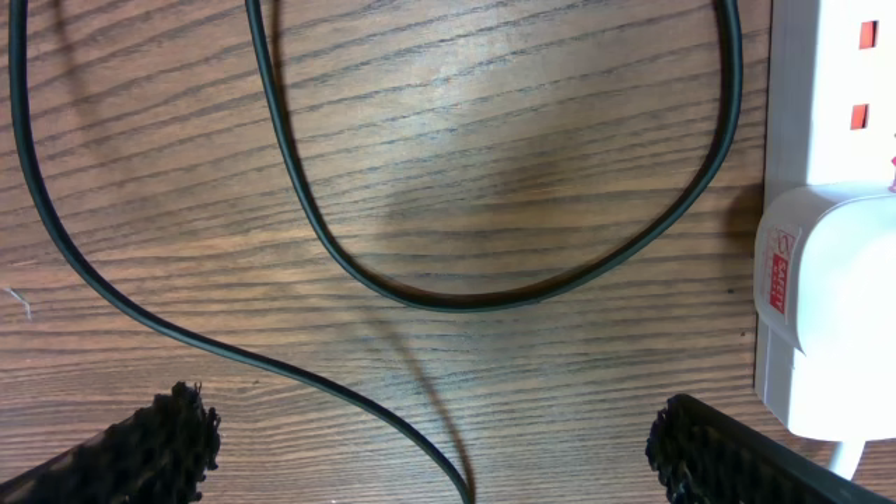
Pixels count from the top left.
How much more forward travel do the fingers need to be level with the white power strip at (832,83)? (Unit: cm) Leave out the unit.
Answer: 6.6
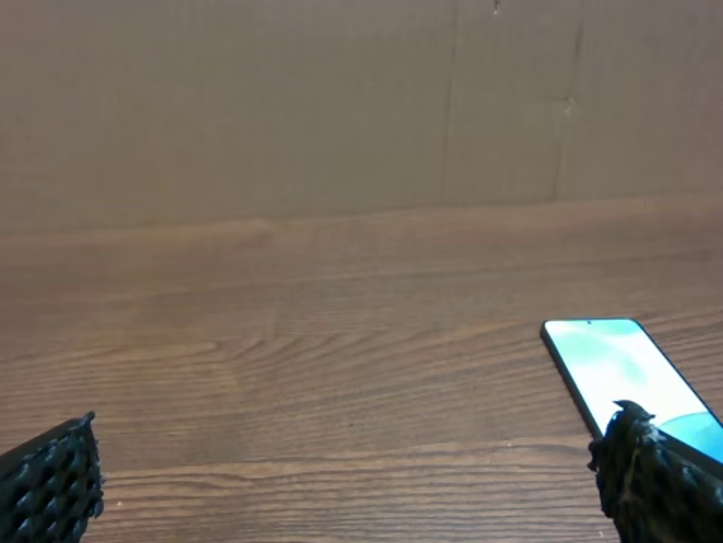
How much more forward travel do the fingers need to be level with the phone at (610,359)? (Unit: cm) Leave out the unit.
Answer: 21.6
